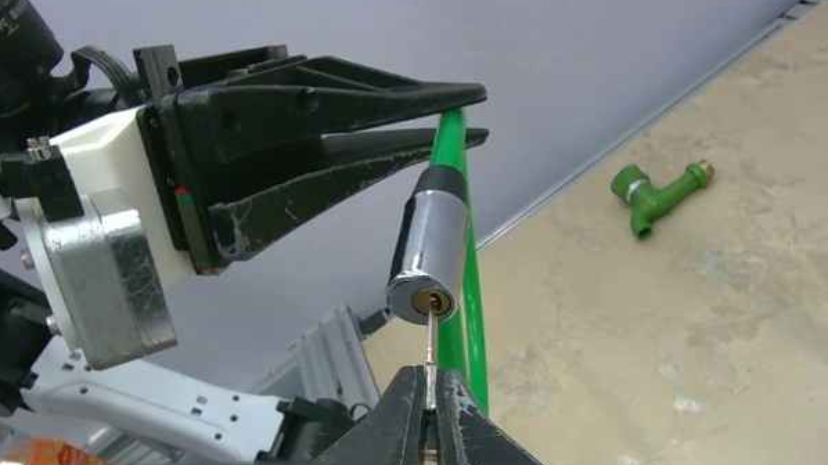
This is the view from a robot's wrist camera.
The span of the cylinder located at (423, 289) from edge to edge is 2.0 centimetres.
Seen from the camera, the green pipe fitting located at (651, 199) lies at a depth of 62.5 centimetres.
